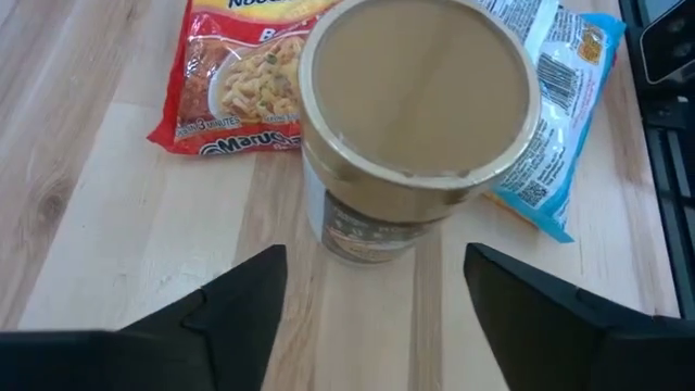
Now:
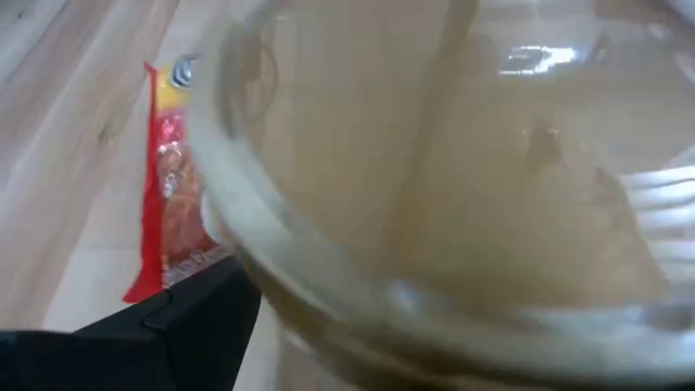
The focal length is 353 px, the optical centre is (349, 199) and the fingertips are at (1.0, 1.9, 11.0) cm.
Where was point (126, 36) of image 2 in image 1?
out of view
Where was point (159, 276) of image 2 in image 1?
[173, 129]
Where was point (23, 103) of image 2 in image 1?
out of view
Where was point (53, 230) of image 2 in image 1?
[95, 86]
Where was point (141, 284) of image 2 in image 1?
[162, 130]
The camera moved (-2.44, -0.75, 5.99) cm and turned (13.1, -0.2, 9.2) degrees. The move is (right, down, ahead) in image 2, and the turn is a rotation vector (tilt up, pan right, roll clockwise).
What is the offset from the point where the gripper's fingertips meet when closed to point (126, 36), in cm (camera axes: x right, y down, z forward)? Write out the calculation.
Match in image 1: out of view, so can't triangulate
Depth ~ 22.9 cm
Right of the camera ~ -14.7 cm
Down from the camera ~ -10.7 cm
From the fingertips = (right, down, depth) - fingertips = (-14.7, -10.7, 22.9) - (1.0, 1.9, 11.0) = (-15.7, -12.6, 11.9) cm
Would closing now pinch that exact spot? no
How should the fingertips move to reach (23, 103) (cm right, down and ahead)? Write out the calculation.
Match in image 1: out of view, so can't triangulate
Depth ~ 19.3 cm
Right of the camera ~ -18.1 cm
Down from the camera ~ -5.3 cm
From the fingertips = (right, down, depth) - fingertips = (-18.1, -5.3, 19.3) - (1.0, 1.9, 11.0) = (-19.1, -7.2, 8.3) cm
Would closing now pinch that exact spot? no
